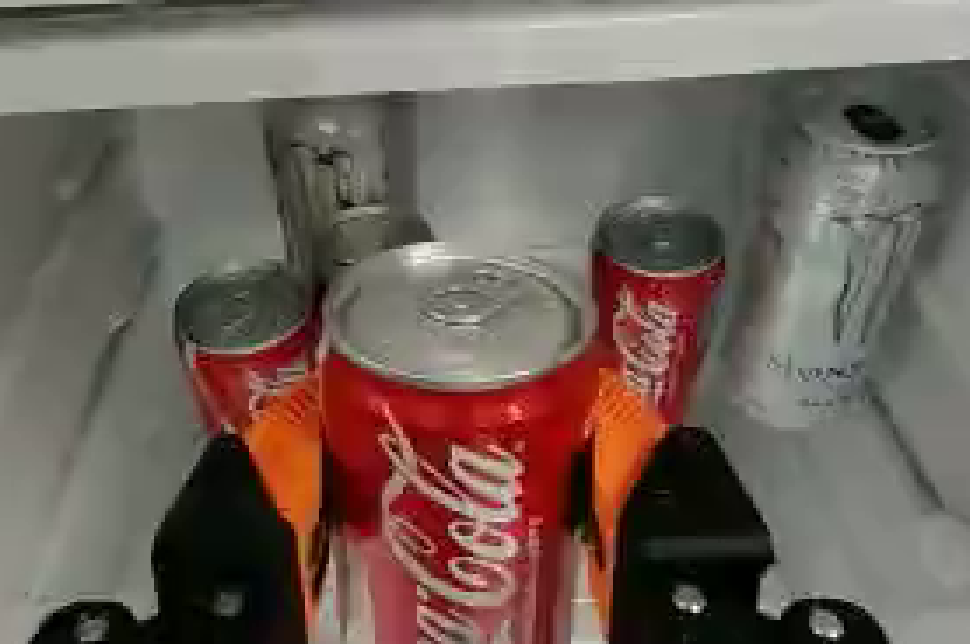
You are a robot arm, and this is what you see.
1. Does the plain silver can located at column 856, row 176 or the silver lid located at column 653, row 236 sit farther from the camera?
The silver lid
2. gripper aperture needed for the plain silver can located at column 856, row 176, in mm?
About 59 mm
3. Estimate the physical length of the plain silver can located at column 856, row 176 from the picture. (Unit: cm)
About 15.8 cm
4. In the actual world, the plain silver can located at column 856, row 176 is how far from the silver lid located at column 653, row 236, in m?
About 0.095 m
